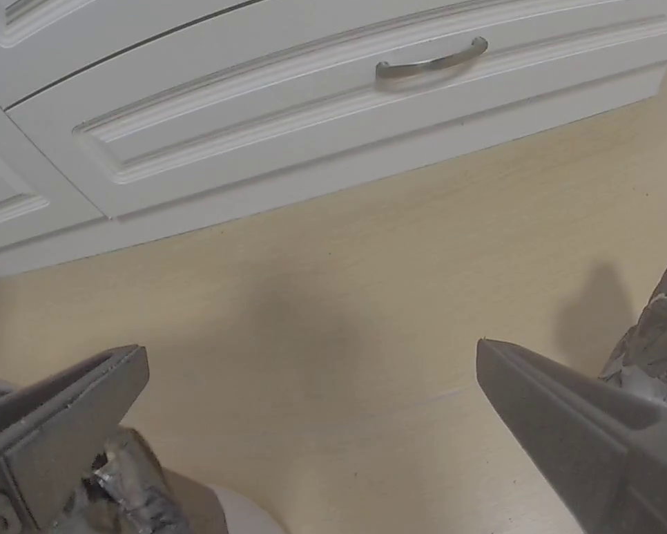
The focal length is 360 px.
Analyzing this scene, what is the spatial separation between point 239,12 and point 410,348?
329 mm

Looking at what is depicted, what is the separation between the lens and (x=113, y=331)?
415 mm

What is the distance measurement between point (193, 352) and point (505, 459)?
322 mm

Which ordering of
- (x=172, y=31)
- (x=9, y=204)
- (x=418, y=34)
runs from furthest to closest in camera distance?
(x=9, y=204) → (x=418, y=34) → (x=172, y=31)

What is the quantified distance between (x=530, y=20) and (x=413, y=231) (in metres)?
0.250

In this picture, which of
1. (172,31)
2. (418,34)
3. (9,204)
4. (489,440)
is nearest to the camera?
(172,31)

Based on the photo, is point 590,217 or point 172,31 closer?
point 172,31

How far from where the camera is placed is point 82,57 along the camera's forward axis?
211mm

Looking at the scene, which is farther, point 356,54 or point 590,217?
point 590,217

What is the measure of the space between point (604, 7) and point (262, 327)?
1.629 feet

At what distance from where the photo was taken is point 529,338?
32.7cm

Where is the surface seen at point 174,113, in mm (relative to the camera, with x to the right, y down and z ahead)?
(-146, -134, 285)

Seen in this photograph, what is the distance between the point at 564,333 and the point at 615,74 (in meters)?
0.328

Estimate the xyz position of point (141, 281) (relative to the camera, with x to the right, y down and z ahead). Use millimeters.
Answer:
(-251, 29, 441)

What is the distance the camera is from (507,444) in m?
0.294

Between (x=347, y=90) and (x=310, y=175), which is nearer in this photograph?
(x=347, y=90)

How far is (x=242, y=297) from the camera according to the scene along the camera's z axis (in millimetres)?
406

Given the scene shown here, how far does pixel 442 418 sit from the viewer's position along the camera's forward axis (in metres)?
0.316

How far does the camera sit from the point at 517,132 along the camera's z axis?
41.1 centimetres

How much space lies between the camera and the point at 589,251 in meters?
0.346

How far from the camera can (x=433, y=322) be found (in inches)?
13.96

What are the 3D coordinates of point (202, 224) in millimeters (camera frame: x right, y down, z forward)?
(-170, -51, 449)

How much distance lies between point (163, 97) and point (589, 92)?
0.499m
